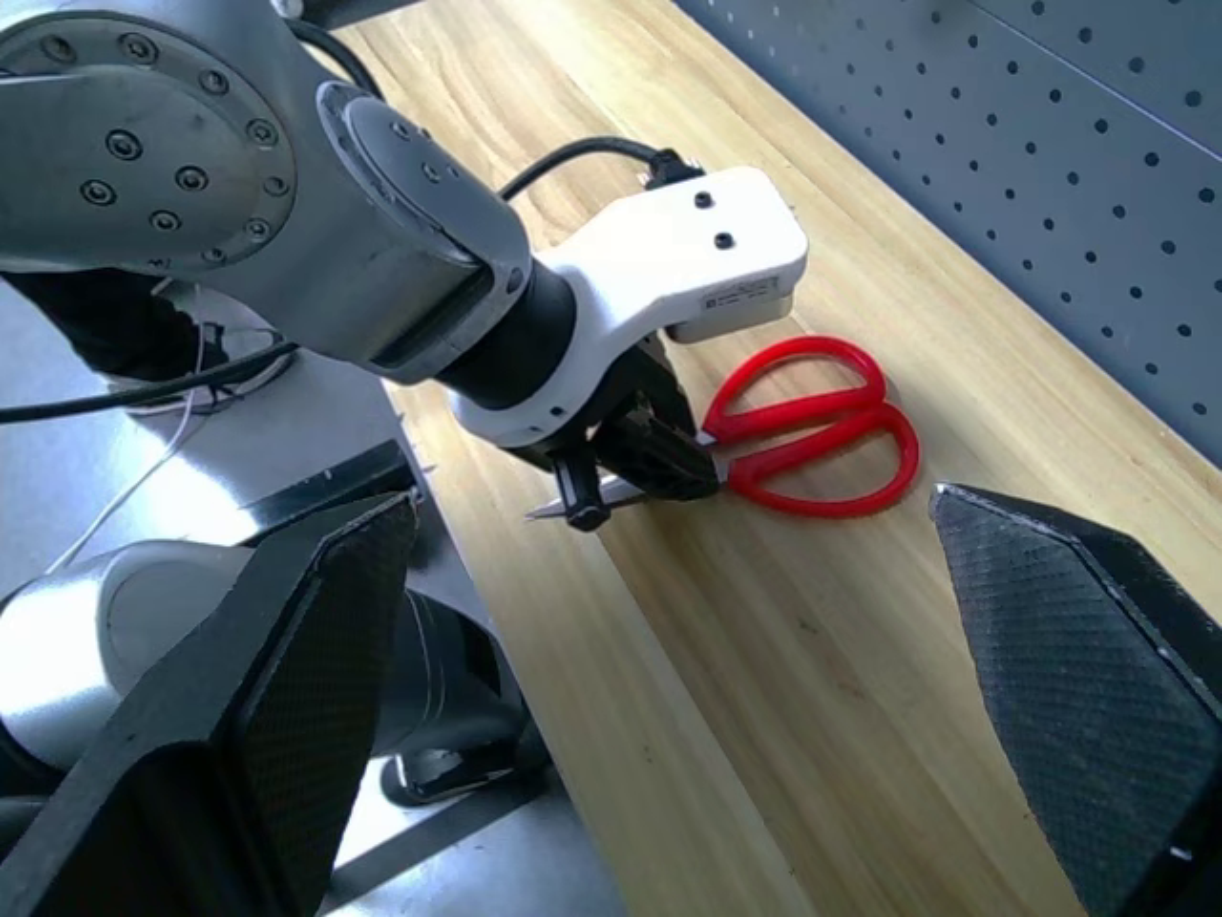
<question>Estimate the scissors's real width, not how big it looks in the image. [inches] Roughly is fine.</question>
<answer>3</answer>
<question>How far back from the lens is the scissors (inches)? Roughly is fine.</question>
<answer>13</answer>
